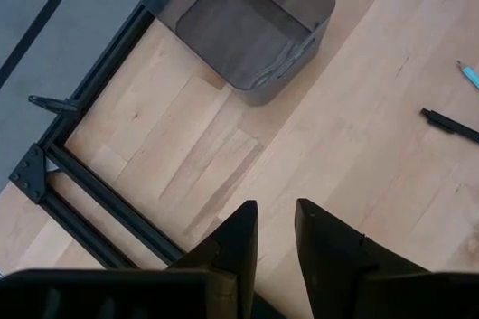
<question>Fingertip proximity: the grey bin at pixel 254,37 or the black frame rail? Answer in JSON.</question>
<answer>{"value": "grey bin"}</answer>
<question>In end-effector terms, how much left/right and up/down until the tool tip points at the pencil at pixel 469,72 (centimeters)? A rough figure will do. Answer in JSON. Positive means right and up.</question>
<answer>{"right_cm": 24, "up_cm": 4}</answer>
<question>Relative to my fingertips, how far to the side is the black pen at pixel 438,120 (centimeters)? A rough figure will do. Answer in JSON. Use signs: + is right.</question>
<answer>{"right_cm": 20}</answer>
